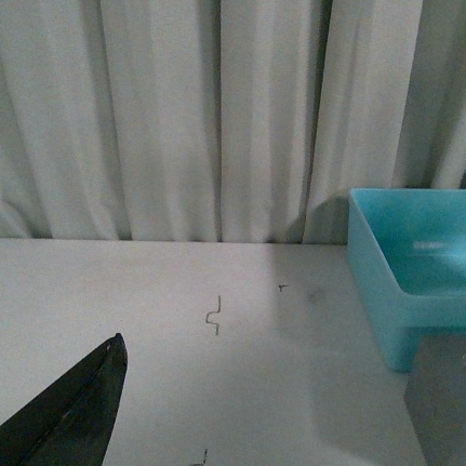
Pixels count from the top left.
Where in the image do you see the box, and how far from the camera (in mm)?
Answer:
[384, 278], 427 mm
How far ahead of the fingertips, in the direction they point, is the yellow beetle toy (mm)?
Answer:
yellow beetle toy not visible
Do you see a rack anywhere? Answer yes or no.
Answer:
no
